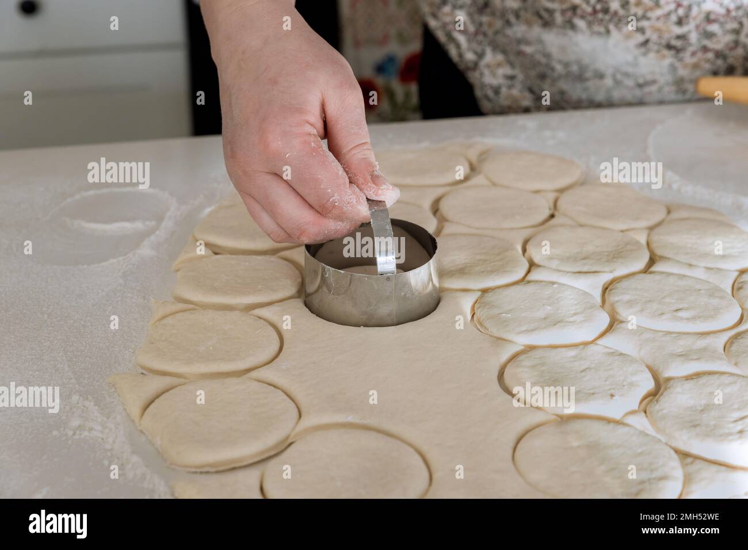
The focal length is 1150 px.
> Which one is deeper in the image, the cut dough round at (598, 462) or the metal dough cutter at (374, 274)?
a) the cut dough round
b) the metal dough cutter
b) the metal dough cutter
> Which has the lower depth value, the point at (637, 181) or the point at (281, 135)?
a) the point at (637, 181)
b) the point at (281, 135)
b) the point at (281, 135)
> Work out whether the point at (737, 238) or the point at (243, 449) is the more distant one.
a) the point at (737, 238)
b) the point at (243, 449)
a) the point at (737, 238)
> How far are the metal dough cutter at (374, 274) and the point at (243, 449) from each other?
a) 7.0 inches
b) 10.5 inches
c) 4.6 inches
d) 15.7 inches
a) 7.0 inches
> I'm wondering how far the cut dough round at (598, 462) is from the point at (737, 238).
a) 6.7 inches
b) 10.6 inches
b) 10.6 inches
